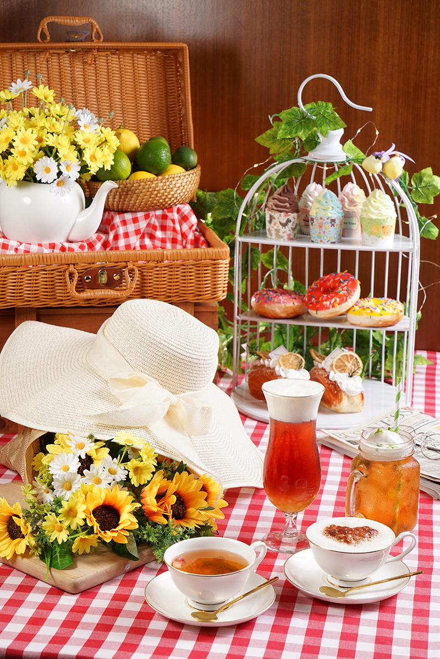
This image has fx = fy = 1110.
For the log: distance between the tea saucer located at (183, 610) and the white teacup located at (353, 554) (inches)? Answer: approx 7.8 in
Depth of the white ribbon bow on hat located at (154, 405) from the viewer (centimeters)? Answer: The depth is 140.0 cm.
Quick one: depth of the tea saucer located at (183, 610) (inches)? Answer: Maybe 48.2 in.
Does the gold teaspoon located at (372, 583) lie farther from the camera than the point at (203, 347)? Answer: No
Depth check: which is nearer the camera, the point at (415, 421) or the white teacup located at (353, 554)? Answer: the white teacup located at (353, 554)
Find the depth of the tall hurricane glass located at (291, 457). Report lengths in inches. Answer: Roughly 53.0 in from the viewpoint.
